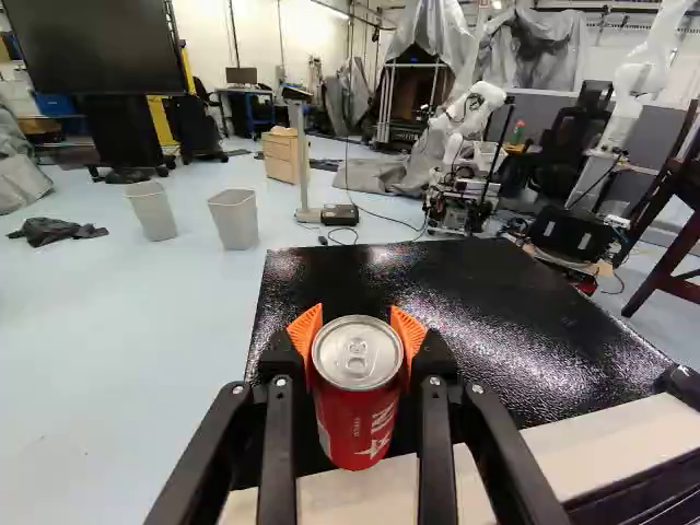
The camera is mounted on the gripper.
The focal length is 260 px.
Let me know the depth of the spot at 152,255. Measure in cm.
It's 185.9 cm away.
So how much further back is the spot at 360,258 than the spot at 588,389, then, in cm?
About 18.9 cm further away.
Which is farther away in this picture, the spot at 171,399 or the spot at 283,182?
The spot at 283,182 is more distant.
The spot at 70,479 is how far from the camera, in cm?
76.8 cm, roughly.
